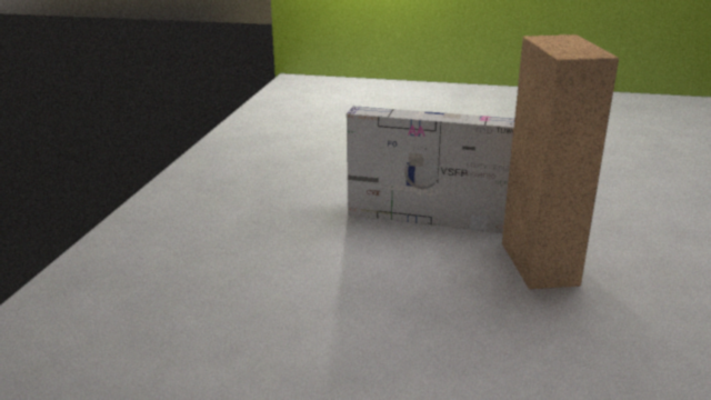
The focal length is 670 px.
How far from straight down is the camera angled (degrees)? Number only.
64
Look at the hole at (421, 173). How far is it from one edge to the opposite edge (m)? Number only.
0.040
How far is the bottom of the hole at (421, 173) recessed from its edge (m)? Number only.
0.009
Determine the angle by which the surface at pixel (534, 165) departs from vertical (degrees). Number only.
0
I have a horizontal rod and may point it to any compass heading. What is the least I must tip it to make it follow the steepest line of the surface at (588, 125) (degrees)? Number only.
90
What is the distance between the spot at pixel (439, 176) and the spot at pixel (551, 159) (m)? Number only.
0.180
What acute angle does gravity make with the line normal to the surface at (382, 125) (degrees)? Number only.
90
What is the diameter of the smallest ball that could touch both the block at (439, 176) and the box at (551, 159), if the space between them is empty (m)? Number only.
0.018
